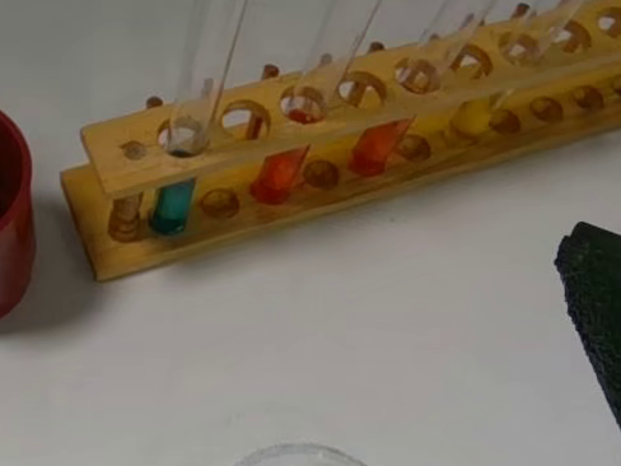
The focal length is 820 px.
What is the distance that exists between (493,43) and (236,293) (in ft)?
0.573

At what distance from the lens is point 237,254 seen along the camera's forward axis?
43.3cm

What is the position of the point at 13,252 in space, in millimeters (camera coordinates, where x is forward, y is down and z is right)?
(342, 8, -129)

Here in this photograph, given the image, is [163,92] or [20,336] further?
[163,92]

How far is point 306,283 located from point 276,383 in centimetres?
5.9

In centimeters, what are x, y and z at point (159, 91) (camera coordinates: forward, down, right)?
(47.5, -8.2, -8.8)

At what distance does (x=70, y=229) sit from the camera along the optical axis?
1.370 ft

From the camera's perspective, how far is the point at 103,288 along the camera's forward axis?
40.5 cm

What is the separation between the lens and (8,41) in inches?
18.49

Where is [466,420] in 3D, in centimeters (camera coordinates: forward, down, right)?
(41.5, 9.2, 7.4)

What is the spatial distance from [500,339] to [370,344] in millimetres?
69

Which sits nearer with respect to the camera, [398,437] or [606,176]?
[398,437]

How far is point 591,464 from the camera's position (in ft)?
1.371

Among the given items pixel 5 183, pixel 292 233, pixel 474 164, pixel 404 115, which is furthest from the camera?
pixel 474 164

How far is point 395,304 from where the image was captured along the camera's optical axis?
438 millimetres

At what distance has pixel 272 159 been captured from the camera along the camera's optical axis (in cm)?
41.0

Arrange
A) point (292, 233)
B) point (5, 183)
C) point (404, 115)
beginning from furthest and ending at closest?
point (292, 233) > point (404, 115) > point (5, 183)

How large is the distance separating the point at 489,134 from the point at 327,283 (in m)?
0.134

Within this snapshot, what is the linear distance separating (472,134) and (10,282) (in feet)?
0.882

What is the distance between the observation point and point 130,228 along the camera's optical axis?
15.65 inches

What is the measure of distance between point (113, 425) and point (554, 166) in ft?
0.974

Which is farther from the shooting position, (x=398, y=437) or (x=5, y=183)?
(x=398, y=437)

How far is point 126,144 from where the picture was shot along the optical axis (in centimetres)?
34.7
